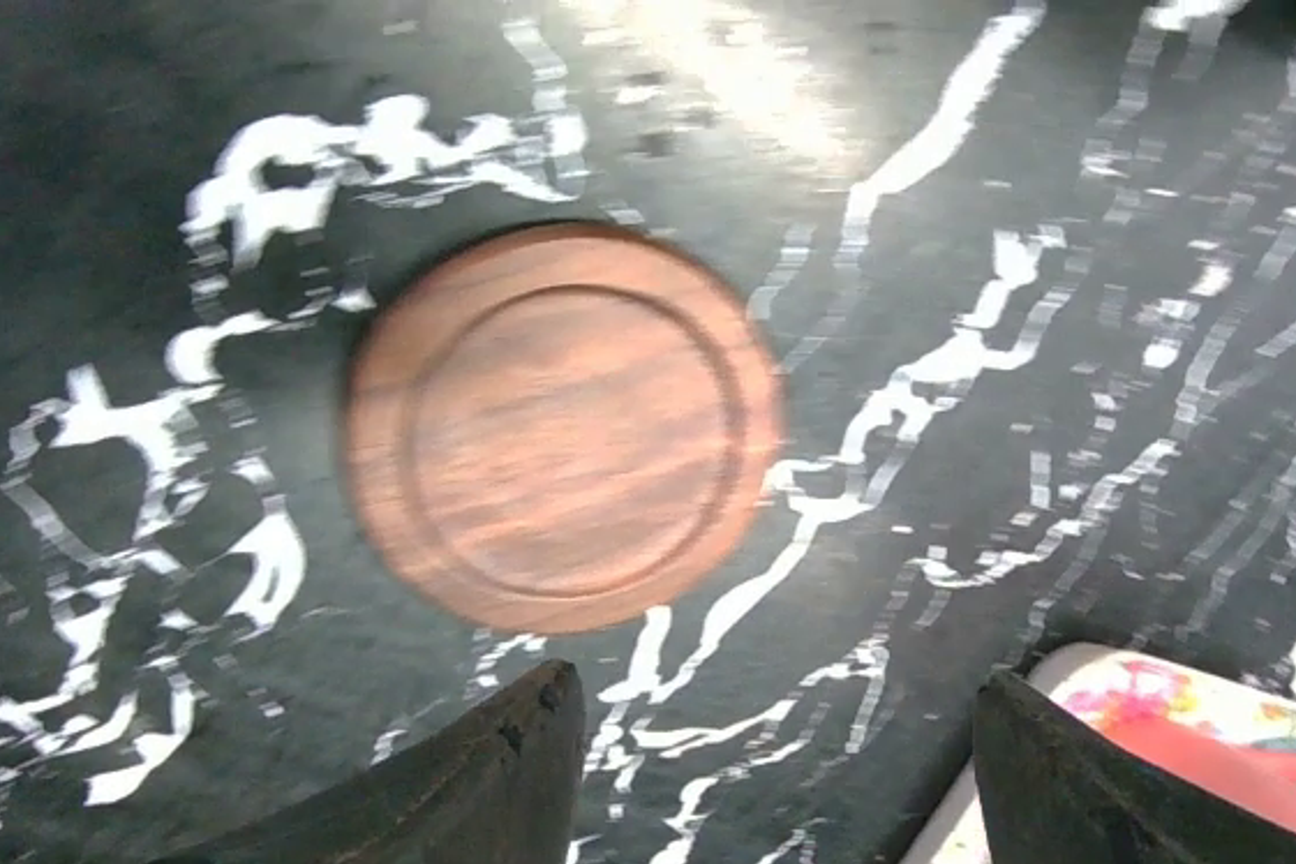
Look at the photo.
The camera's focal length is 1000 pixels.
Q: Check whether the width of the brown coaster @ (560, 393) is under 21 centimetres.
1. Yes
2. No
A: 1. Yes
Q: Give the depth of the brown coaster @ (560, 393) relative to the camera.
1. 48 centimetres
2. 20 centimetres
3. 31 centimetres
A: 2. 20 centimetres
